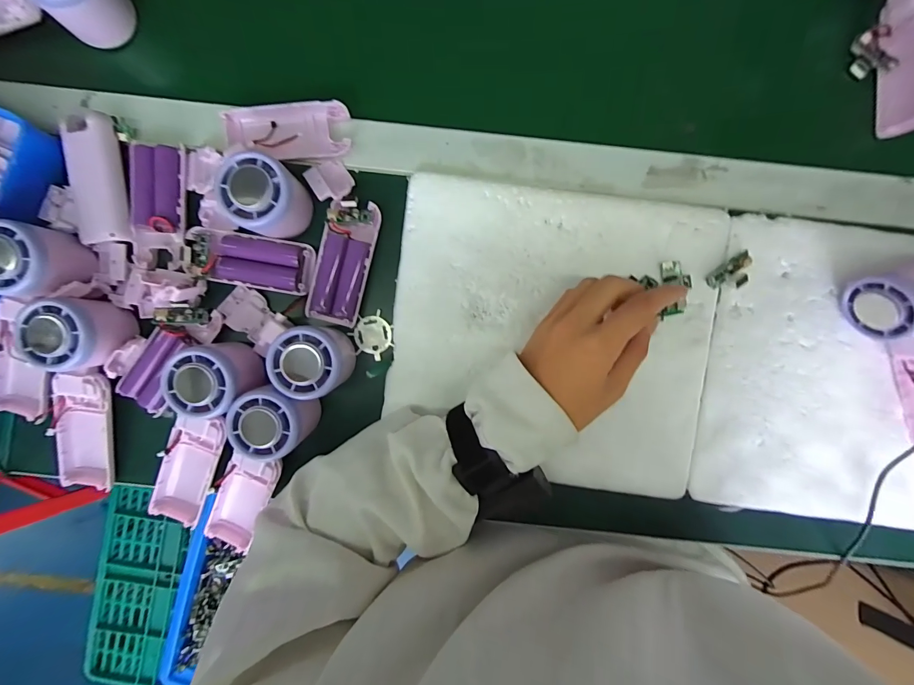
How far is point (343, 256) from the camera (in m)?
0.324
